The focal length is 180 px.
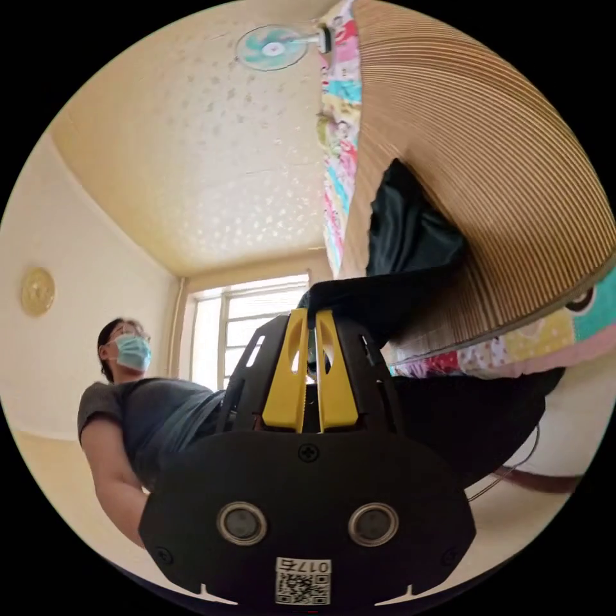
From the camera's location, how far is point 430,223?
239 millimetres

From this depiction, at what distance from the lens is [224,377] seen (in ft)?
8.320

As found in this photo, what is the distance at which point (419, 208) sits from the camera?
25.3 centimetres

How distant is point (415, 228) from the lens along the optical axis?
280 mm

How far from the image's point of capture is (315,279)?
264.5 centimetres

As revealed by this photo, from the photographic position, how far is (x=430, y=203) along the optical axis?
23.5 centimetres

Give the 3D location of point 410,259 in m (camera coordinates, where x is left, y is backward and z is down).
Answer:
(-0.219, -0.339, -0.121)

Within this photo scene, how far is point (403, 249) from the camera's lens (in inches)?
13.58

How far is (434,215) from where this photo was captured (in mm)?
228

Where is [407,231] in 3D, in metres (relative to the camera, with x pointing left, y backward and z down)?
(-0.199, -0.309, -0.171)
